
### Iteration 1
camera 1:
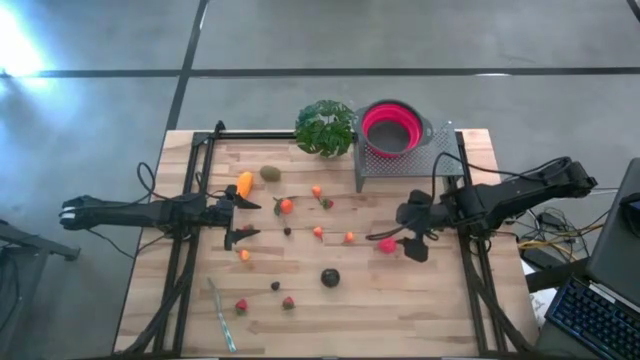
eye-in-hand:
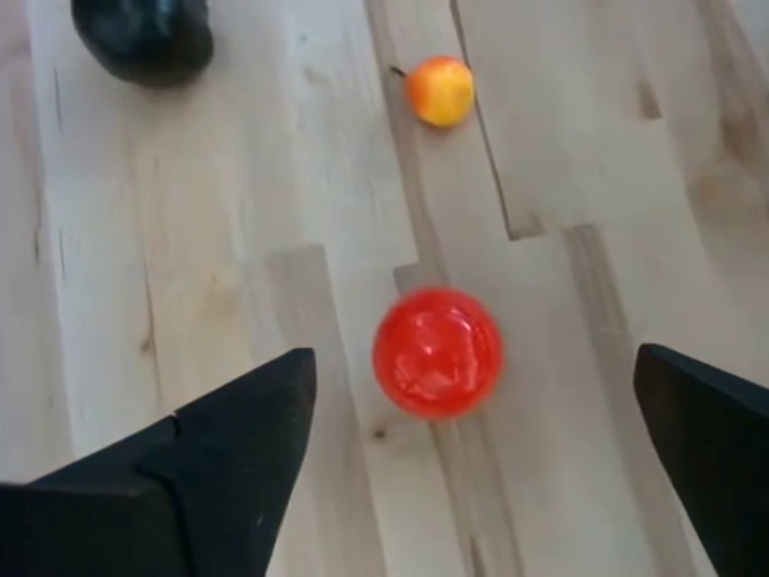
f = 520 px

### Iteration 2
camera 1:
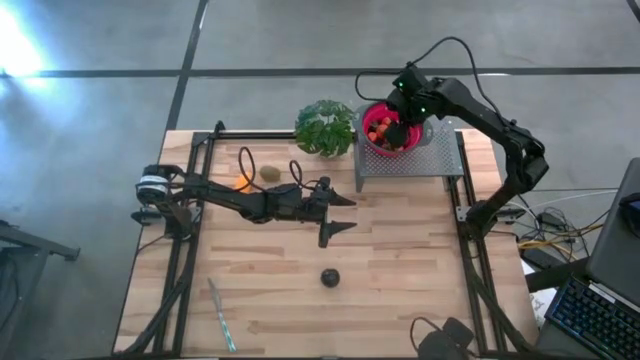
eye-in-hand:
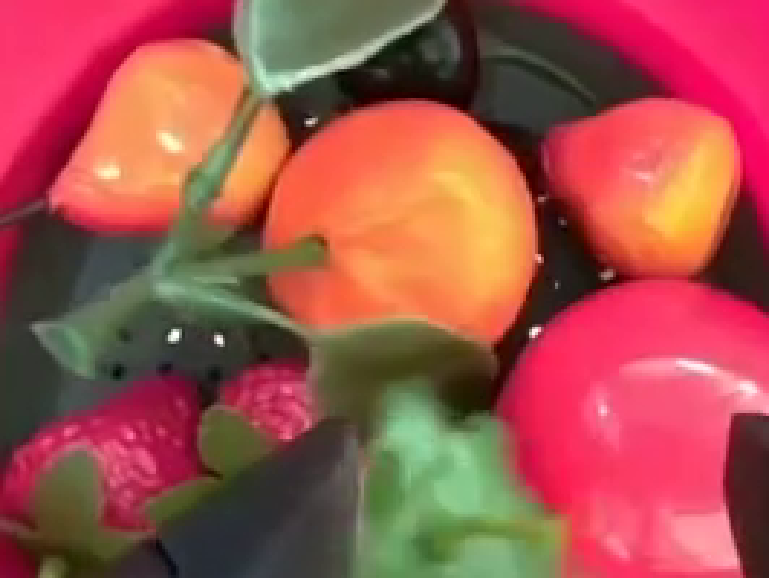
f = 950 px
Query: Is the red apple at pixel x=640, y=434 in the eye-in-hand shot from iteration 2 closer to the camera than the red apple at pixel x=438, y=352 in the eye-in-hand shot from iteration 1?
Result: Yes.
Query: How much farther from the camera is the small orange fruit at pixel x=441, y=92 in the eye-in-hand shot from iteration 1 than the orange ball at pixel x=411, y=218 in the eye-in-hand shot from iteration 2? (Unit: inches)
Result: 4.1
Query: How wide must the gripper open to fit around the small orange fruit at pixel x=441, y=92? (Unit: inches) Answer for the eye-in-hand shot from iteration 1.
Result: 1.3
